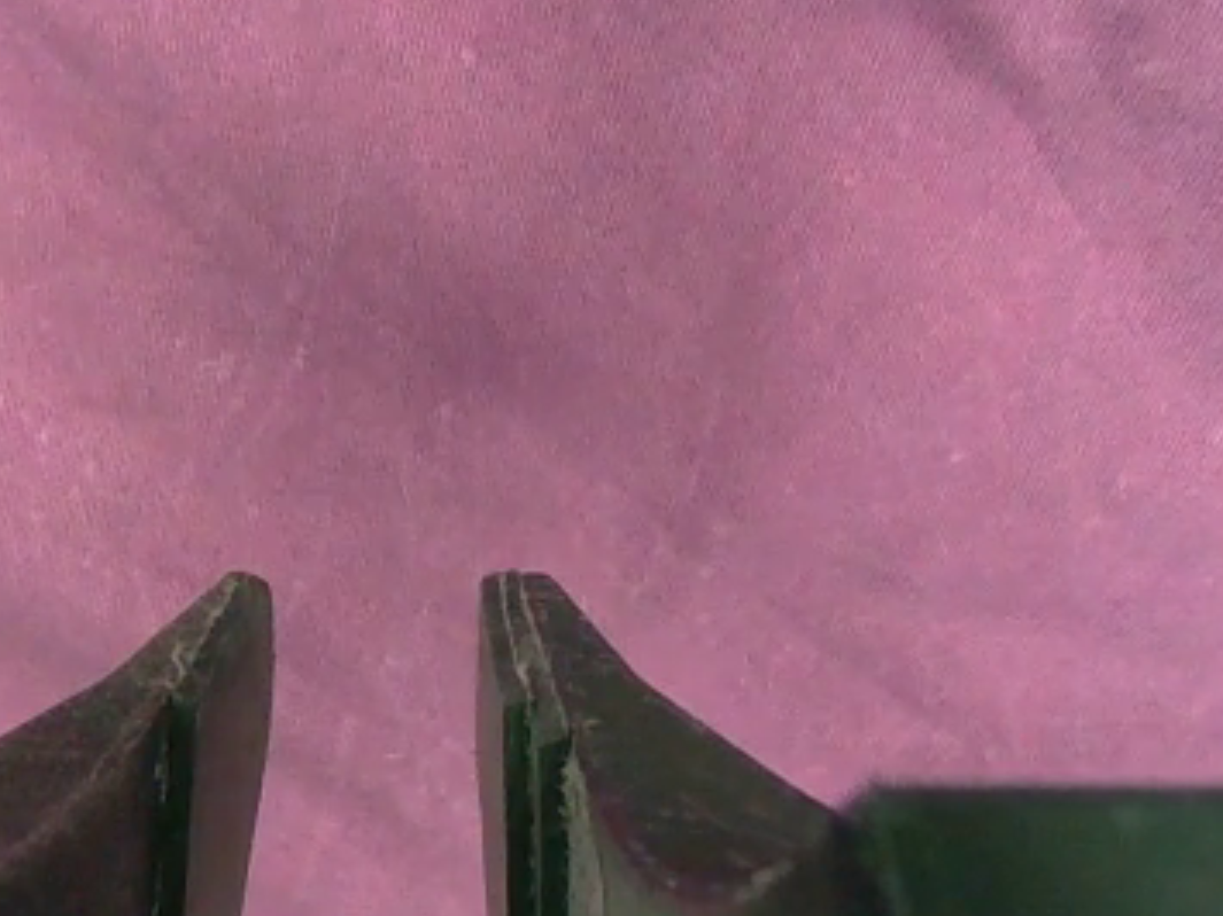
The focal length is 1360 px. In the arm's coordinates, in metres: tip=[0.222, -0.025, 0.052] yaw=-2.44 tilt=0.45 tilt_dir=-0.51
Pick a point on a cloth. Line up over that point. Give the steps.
Cloth: pixel (828, 136)
Spot straight below the gripper: (426, 434)
Offset right in the picture: about 0.048 m
Offset up in the picture: about 0.044 m
Picture right, in the arm's axes = (cos(yaw), sin(yaw)) = (cos(-2.44), sin(-2.44)) = (-0.764, -0.645)
Picture up, in the arm's axes = (-sin(yaw), cos(yaw)) = (0.645, -0.764)
Move = offset right * picture right + offset up * picture up = 0.048 * (-0.764, -0.645) + 0.044 * (0.645, -0.764) = (-0.008, -0.065) m
Target = tip + move = (0.222, -0.025) + (-0.008, -0.065) = (0.214, -0.090) m
Distance to move = sqrt((-0.008)^2 + (-0.065)^2) = 0.065 m
Lined up to begin with (within 0.02 m)? 0.065 >= 0.02, so no
